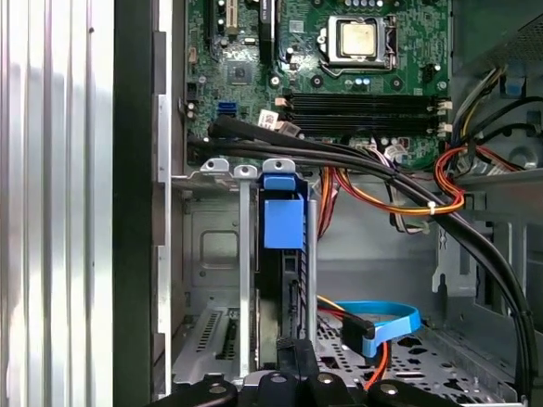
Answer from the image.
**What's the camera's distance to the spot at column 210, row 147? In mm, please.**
285 mm

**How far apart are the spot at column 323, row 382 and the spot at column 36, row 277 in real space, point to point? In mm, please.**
337 mm

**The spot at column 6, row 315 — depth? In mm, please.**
345 mm

